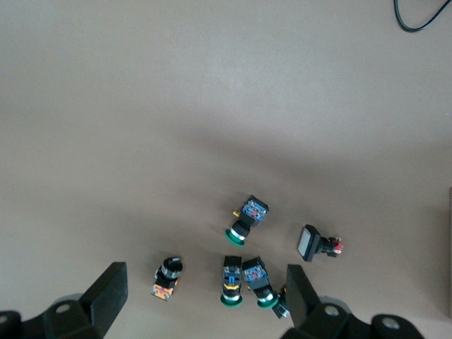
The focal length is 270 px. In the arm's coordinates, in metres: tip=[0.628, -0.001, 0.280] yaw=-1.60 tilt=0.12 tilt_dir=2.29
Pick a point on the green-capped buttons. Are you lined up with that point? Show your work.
Green-capped buttons: at (257, 274)
Where the gripper would land: (235, 172)
Offset right in the image ≈ 0.037 m
Offset up in the image ≈ -0.166 m
Image right, in the arm's axes = (cos(yaw), sin(yaw)) = (cos(-1.60), sin(-1.60)) = (-0.029, -1.000)
Image up, in the arm's axes = (-sin(yaw), cos(yaw)) = (1.000, -0.029)
Move = offset right × image right + offset up × image up = 0.037 × (-0.029, -1.000) + (-0.166) × (1.000, -0.029) = (-0.167, -0.032) m
New position = tip + move = (0.628, -0.001) + (-0.167, -0.032) = (0.461, -0.033) m
Distance to move = √((-0.167)² + (-0.032)²) = 0.170 m
Lined up (within 0.02 m)? 0.170 ≥ 0.02, so no
